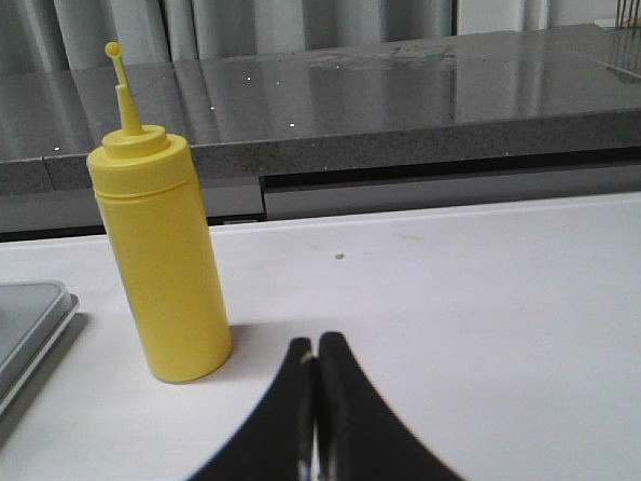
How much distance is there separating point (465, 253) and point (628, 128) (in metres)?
0.22

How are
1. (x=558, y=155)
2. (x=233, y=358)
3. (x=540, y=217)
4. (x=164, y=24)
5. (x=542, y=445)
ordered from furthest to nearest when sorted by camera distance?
1. (x=164, y=24)
2. (x=558, y=155)
3. (x=540, y=217)
4. (x=233, y=358)
5. (x=542, y=445)

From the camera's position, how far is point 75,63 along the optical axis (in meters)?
1.05

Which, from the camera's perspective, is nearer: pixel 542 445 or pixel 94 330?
pixel 542 445

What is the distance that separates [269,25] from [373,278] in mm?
769

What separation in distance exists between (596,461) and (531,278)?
0.18 meters

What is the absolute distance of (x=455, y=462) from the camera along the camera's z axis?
0.971ft

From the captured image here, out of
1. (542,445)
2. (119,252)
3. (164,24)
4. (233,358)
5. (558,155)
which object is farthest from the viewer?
(164,24)

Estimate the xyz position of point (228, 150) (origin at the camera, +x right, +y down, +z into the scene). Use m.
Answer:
(-0.095, -0.093, 0.544)

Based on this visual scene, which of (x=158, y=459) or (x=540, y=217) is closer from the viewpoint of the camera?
(x=158, y=459)

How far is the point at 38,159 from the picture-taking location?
55.6 centimetres

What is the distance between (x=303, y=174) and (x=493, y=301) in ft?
0.87

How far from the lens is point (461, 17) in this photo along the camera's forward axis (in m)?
1.05

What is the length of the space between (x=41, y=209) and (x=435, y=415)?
19.57 inches

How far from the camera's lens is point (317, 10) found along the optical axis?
1041 mm

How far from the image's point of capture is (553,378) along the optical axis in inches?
13.49

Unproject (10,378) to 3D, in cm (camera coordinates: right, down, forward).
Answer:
(-20.5, 9.1, 35.5)

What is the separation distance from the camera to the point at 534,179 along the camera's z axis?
572 mm

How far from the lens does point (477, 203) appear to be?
1.923 ft

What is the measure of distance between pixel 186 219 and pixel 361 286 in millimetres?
184

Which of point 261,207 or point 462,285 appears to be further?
point 261,207

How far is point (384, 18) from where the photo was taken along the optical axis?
102.3 centimetres

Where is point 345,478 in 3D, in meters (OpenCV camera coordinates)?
(0.003, 0.029, 0.066)
